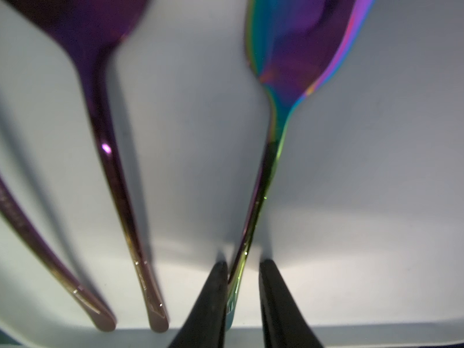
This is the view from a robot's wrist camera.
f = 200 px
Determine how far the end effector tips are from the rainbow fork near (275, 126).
Something like 73 mm.
